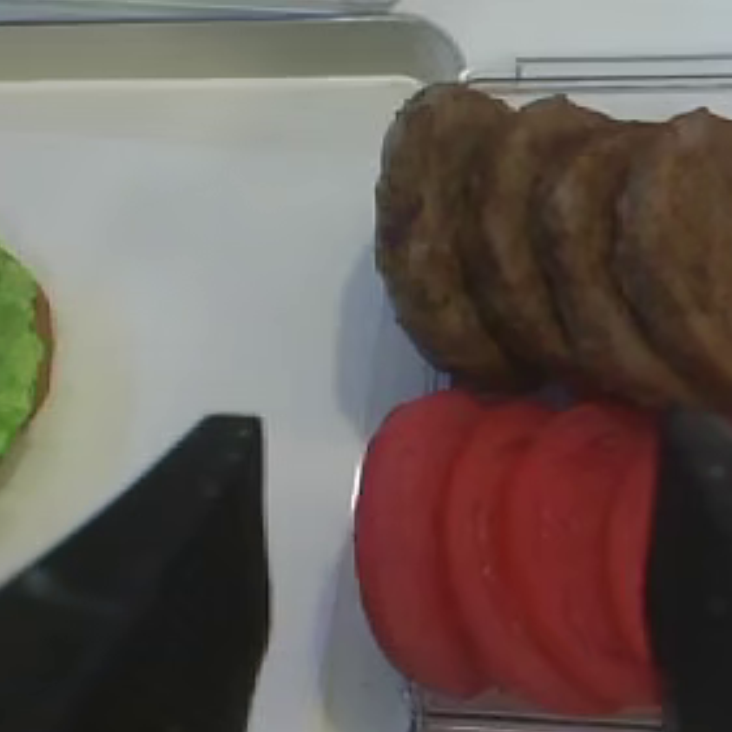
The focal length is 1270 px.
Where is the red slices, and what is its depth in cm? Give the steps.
Position in the image: (532, 550)
Opposite edges: (505, 402), (505, 694)
Apparent size = 694 − 402 = 292 px
Physical size ≈ 7.6 cm
Depth = focal length × physical size ÷ apparent size = 1270 × 7.6 ÷ 292 = 33.1 cm
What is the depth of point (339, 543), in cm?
38.4
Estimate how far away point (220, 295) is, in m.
0.43
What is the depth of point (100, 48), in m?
0.46
